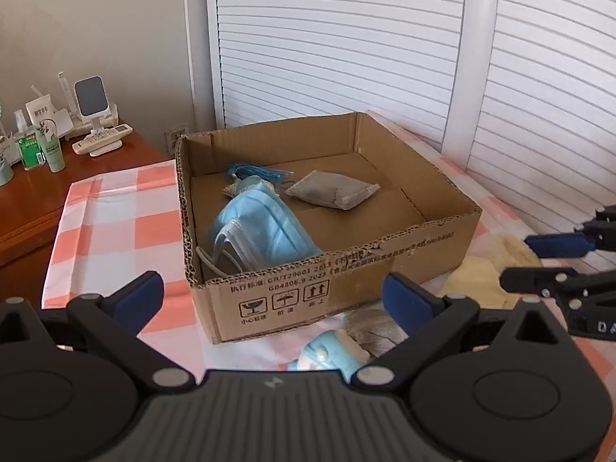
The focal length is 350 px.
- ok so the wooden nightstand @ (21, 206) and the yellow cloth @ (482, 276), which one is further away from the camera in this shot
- the wooden nightstand
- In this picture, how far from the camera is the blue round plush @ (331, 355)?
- ~206 mm
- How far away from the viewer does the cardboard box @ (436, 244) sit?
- ~267 mm
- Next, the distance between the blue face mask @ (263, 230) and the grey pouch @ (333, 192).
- ~132 mm
